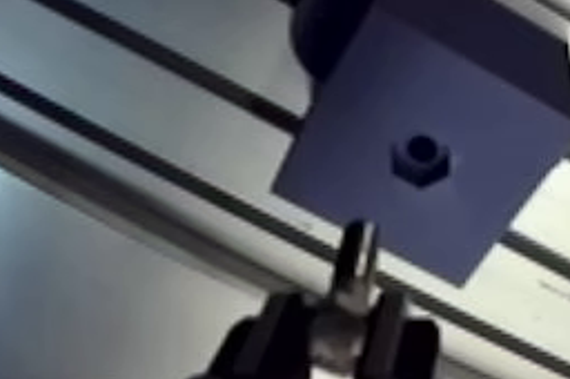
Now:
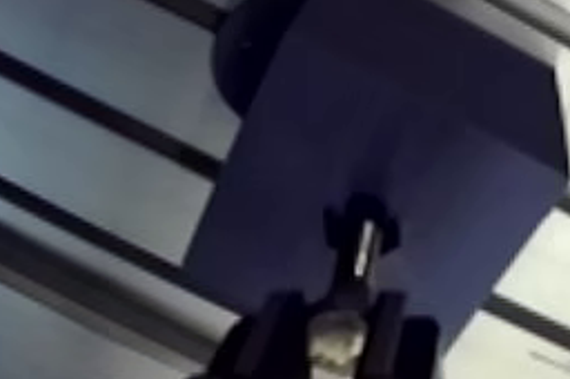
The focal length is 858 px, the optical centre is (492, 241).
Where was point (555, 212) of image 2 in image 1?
[564, 163]
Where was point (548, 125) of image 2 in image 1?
[563, 91]
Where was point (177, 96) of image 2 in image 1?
[251, 57]
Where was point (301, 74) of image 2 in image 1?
[381, 39]
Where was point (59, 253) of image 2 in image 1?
[136, 189]
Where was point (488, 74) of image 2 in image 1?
[519, 46]
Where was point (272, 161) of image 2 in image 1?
[353, 105]
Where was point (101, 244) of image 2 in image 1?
[175, 181]
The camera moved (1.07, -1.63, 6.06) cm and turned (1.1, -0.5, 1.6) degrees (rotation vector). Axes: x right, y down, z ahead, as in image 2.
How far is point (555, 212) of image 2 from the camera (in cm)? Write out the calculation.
Same point in image 1: (564, 163)
Lens distortion: small
Without the rotation = (564, 163) rotated by (-1.1, 0.5, -1.6) degrees = (569, 177)
Shift in y = 177 - 212 = -35 px
Pixels from centre = 177 - 241 = -64 px
Depth = (focal length * move down - pixels from centre * move ahead) / shift = (858 * (-1.63) - (-64) * 6.06) / (-35) = (-1398.54 - (-387.84)) / (-35) = -1010.7 / (-35) = 28.9 cm
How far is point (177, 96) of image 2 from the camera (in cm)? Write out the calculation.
Same point in image 1: (251, 57)
Lens distortion: too large to triangulate
Depth: about 26.3 cm
